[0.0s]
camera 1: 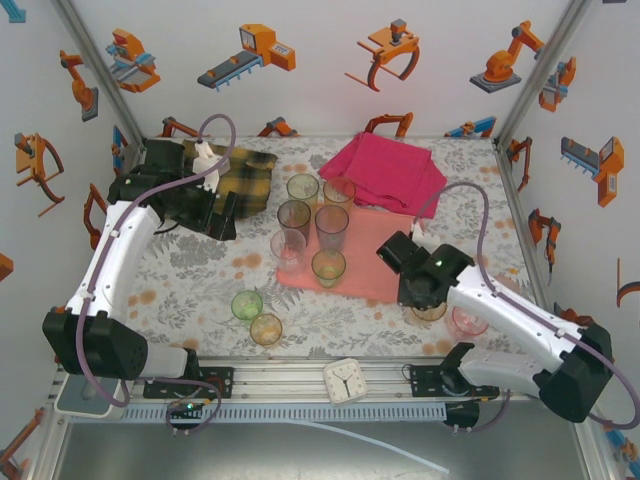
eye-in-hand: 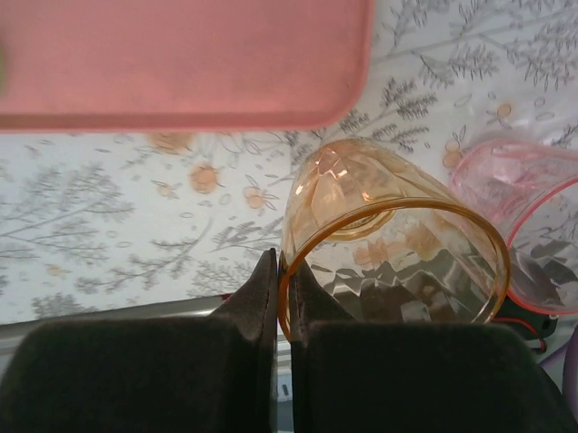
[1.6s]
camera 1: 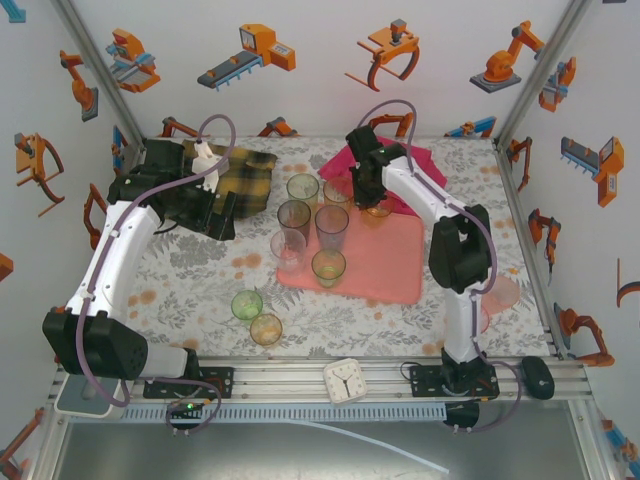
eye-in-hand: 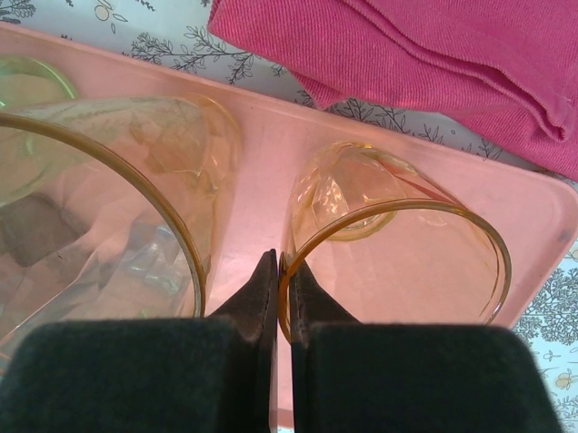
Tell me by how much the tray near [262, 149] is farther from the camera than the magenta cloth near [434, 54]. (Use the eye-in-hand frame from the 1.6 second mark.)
With the magenta cloth near [434, 54] set to zero depth, the tray near [262, 149] sits at 5.3 centimeters.
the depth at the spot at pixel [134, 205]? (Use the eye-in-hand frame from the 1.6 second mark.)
In camera coordinates, the spot at pixel [134, 205] has a depth of 21.0 centimeters.
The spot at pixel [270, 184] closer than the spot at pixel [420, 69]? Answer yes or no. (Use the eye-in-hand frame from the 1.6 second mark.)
no
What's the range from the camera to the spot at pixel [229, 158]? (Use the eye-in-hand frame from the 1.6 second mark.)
The estimated depth of the spot at pixel [229, 158] from the camera is 20.2 centimeters.
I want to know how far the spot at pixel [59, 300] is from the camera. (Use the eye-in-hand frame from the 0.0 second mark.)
The depth of the spot at pixel [59, 300] is 29.2 centimeters.
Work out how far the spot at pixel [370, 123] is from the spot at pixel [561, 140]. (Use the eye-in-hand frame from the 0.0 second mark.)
The spot at pixel [370, 123] and the spot at pixel [561, 140] are 13.2 centimeters apart.
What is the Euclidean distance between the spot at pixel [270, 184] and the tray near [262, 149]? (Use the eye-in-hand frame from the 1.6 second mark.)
A string stretched from the spot at pixel [270, 184] to the tray near [262, 149] would measure 2.3 centimeters.
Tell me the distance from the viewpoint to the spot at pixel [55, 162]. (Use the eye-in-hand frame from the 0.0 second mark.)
The distance between the camera and the spot at pixel [55, 162] comes out to 23.8 centimeters.
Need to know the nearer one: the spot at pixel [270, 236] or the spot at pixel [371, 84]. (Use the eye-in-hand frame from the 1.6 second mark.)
Of the spot at pixel [270, 236] and the spot at pixel [371, 84], nearest the camera position is the spot at pixel [371, 84].
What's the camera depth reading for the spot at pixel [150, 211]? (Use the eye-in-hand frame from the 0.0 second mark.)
The depth of the spot at pixel [150, 211] is 25.6 centimeters.
